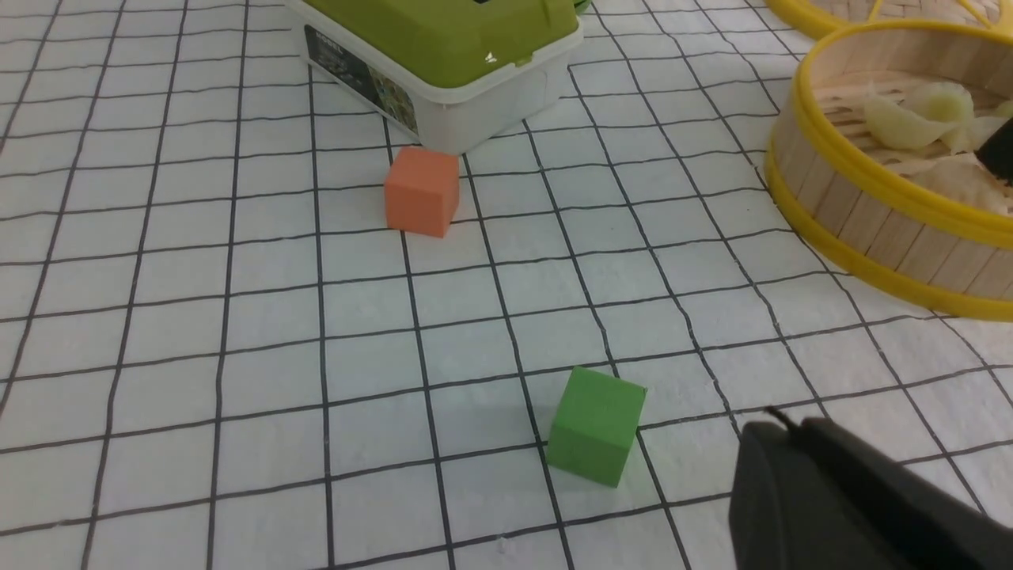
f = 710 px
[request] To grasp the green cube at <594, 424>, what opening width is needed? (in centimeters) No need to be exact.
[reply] Around 3 cm
